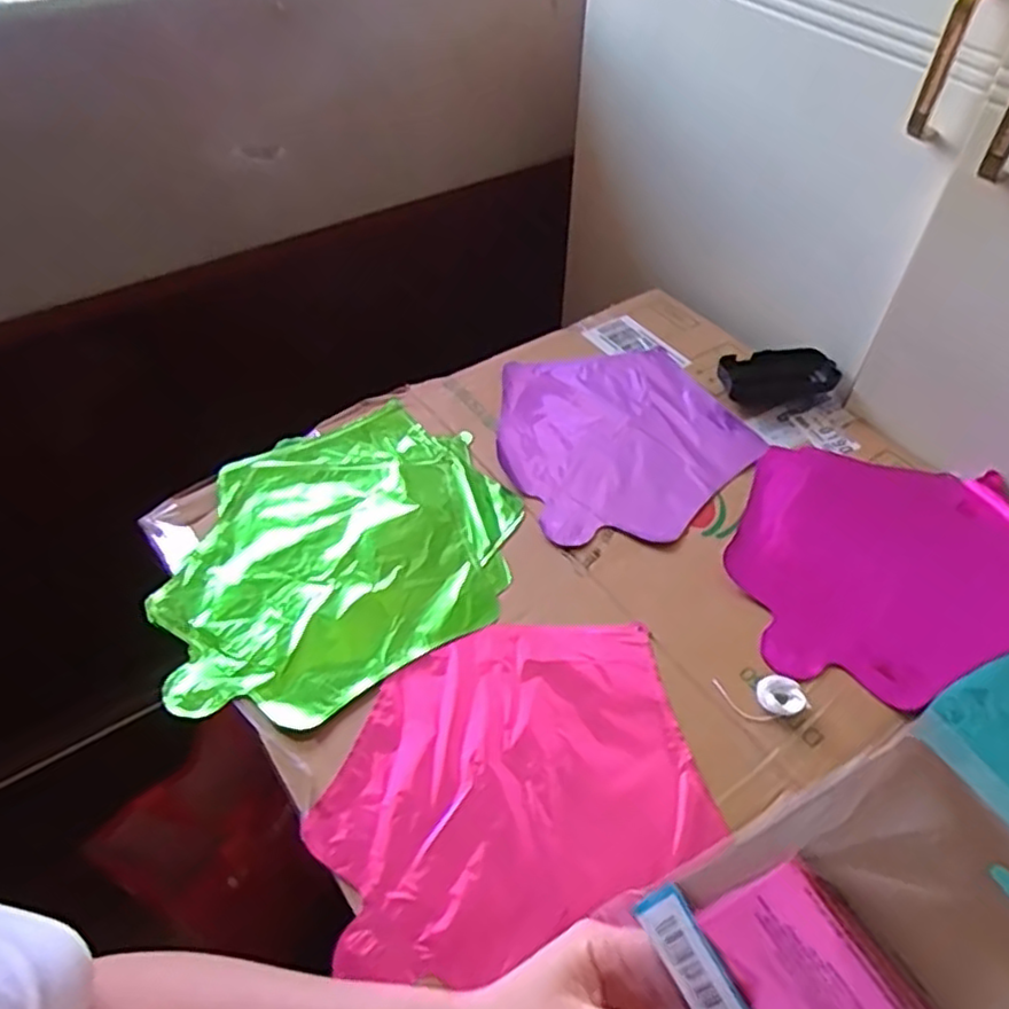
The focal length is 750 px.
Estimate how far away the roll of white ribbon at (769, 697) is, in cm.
48.0
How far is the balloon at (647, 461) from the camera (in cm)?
66.3
